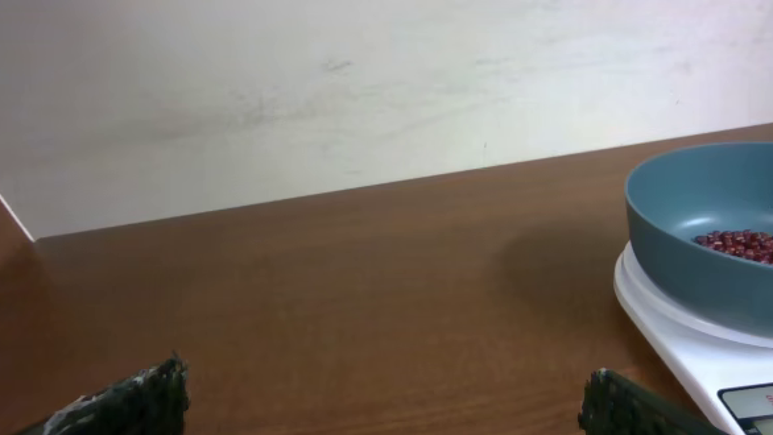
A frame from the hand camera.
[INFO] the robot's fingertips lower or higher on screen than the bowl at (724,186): lower
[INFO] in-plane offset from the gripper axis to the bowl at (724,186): 0.259 m to the right / 0.037 m down
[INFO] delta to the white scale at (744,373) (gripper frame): 0.205 m to the right / 0.107 m down / 0.117 m forward
